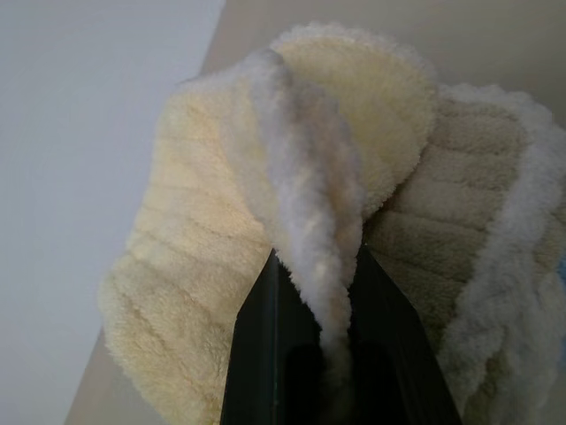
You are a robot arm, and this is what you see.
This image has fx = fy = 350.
Of the point at (104, 285) and the point at (450, 189), the lower depth value goes to the point at (450, 189).
Of the point at (233, 275) and the point at (256, 164), the lower depth value goes to the point at (256, 164).
The point at (430, 258) and the point at (256, 164) are 47 mm apart.
